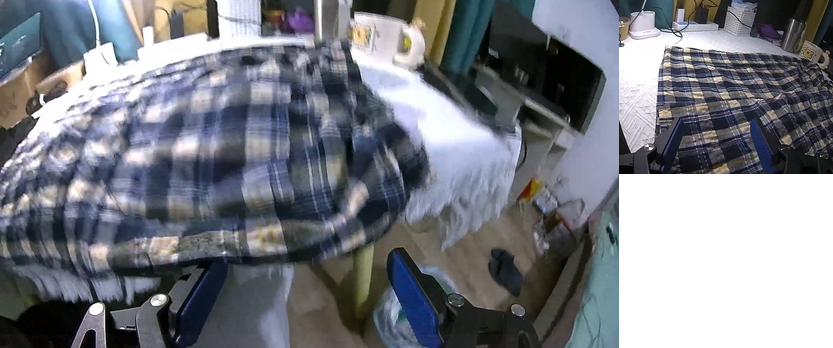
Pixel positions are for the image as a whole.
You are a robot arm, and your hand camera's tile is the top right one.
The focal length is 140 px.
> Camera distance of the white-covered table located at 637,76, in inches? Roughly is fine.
Approximately 9 inches
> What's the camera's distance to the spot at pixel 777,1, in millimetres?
Approximately 697 millimetres
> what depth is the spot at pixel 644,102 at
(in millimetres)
Approximately 185 millimetres
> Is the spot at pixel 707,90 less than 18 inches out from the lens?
Yes
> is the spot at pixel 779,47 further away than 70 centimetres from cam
No
